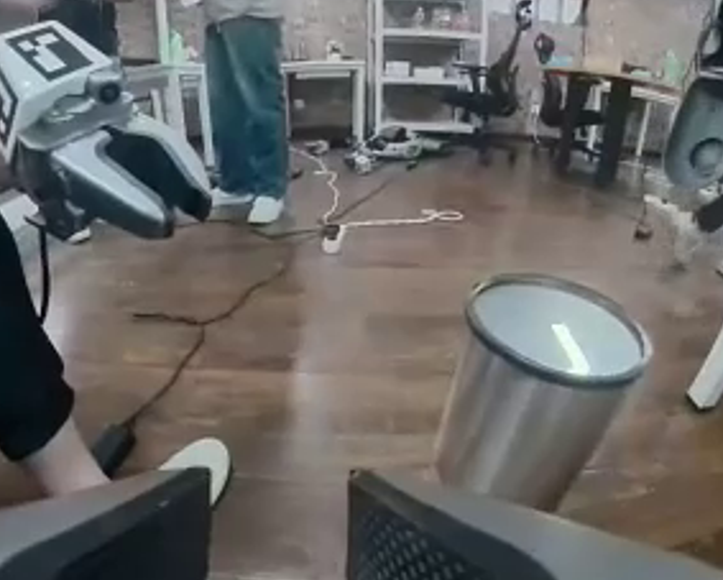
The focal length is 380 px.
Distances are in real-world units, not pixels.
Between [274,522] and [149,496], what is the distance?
0.457 meters

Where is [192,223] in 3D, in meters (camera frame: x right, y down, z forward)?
(-0.684, -0.279, 1.464)

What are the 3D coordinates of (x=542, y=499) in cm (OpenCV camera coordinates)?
(24.2, 26.5, 45.3)

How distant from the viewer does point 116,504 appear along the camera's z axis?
0.074 metres

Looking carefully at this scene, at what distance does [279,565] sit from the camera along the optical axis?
0.406m

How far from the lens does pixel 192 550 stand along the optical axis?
9.3cm

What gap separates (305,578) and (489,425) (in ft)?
0.943

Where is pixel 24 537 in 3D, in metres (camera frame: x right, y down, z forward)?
(-0.063, 0.049, 0.049)

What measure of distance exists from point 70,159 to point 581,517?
71.9 centimetres

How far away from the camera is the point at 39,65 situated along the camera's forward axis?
178 mm

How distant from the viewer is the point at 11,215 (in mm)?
1469

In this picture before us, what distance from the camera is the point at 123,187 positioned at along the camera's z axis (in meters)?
0.211

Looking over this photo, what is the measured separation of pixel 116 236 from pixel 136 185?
1411 mm

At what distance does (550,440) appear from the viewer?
41.0 centimetres

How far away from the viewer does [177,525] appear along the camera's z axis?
8.7cm

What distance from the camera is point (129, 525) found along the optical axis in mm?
68

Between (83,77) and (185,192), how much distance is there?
11.1 centimetres
